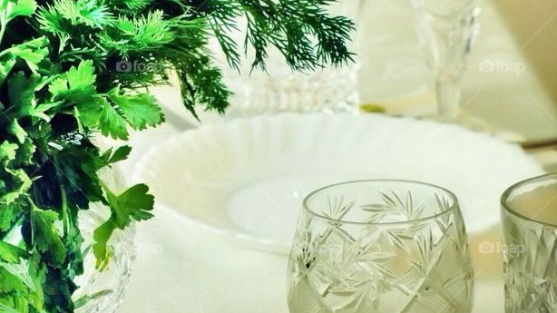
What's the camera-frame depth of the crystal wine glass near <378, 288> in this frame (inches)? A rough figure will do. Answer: roughly 35 in
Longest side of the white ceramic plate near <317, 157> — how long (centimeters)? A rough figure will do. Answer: roughly 24 cm
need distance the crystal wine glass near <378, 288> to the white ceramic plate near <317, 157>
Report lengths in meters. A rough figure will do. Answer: roughly 0.32 m
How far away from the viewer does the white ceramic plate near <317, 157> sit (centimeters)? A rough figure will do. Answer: roughly 120 cm
